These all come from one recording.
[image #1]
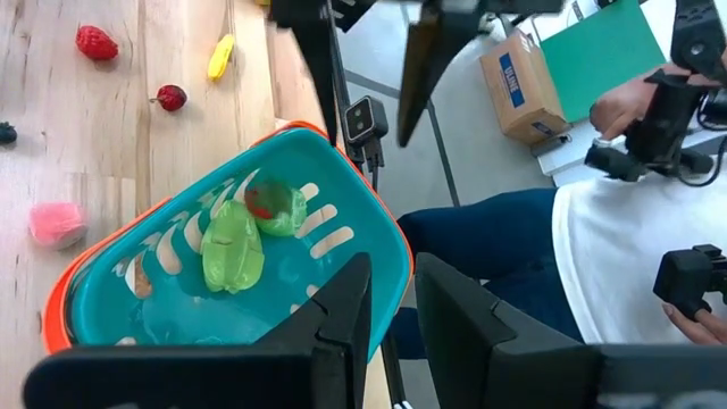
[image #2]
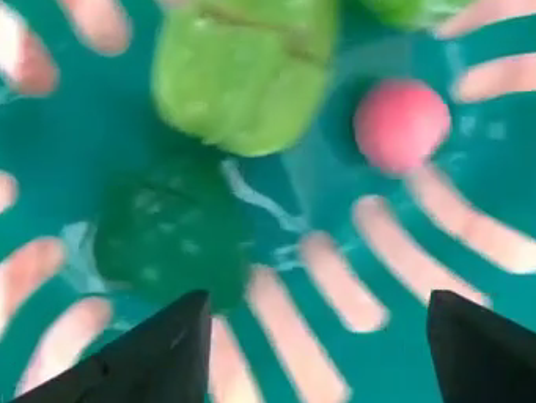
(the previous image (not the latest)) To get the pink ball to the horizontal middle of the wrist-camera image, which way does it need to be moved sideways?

Right.

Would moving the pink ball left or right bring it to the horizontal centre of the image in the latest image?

Left.

